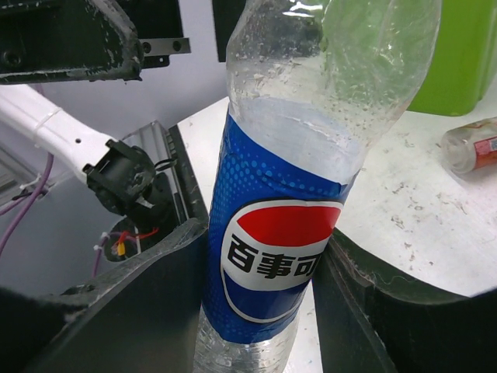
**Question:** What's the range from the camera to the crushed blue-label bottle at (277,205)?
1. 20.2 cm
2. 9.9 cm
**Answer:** 2

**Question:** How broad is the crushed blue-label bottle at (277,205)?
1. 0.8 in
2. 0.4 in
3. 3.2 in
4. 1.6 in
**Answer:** 4

